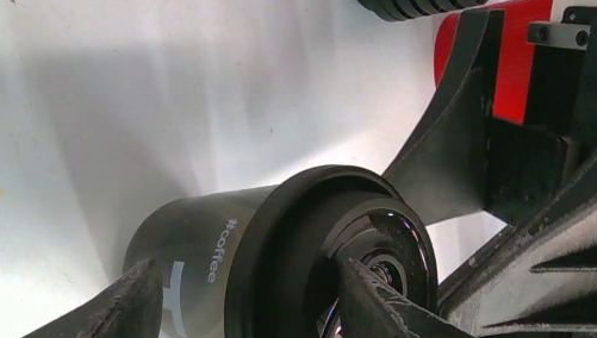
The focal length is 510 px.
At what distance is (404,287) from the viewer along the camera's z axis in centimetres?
16.6

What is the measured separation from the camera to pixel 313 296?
137mm

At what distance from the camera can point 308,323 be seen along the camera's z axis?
5.29 inches

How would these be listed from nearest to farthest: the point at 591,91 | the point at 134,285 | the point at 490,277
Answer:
1. the point at 134,285
2. the point at 490,277
3. the point at 591,91

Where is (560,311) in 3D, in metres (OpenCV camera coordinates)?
(0.092, 0.051, 0.185)

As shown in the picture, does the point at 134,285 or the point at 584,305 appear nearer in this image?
the point at 134,285

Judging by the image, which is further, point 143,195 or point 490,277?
point 143,195

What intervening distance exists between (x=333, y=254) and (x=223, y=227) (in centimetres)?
3.8

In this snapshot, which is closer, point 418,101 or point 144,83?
point 144,83

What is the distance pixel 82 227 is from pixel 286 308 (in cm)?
10.6

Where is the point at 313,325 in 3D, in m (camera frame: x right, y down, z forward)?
(0.004, 0.042, 0.136)

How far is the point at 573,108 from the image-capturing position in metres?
0.23

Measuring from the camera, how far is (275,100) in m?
0.29

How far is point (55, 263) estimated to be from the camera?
0.19m

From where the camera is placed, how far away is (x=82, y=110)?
0.20 metres

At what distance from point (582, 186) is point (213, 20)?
17.8 cm

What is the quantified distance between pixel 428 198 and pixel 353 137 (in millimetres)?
107

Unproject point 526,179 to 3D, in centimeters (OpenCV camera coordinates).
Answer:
(10.3, 0.5, 24.4)

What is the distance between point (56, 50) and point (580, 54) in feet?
0.71

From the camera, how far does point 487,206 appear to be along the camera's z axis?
0.27m

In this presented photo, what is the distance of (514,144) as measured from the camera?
247 mm

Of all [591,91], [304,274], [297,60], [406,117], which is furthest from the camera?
[406,117]

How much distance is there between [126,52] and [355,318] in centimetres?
15.9
